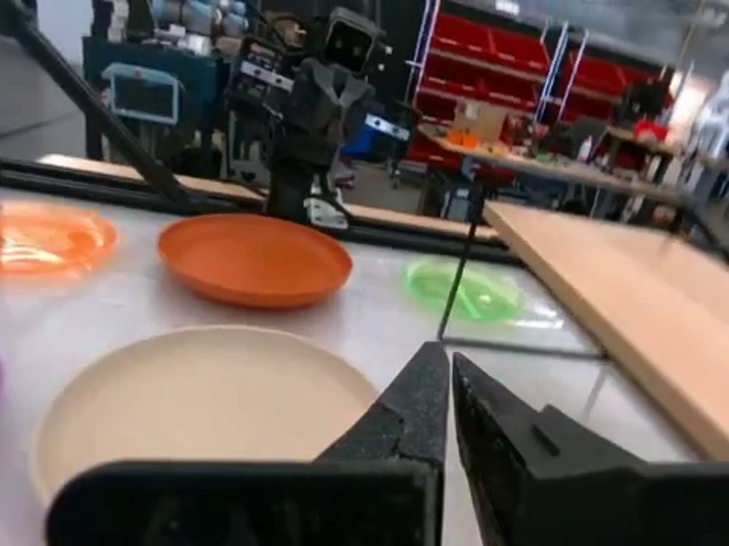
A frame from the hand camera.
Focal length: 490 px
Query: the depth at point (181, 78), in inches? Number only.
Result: 91.7
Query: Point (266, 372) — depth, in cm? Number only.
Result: 37.9
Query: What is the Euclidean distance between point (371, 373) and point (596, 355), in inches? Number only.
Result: 10.3
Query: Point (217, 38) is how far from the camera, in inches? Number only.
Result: 95.1
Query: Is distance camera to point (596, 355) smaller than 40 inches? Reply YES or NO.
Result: YES
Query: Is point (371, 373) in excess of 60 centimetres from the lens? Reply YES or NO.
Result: NO
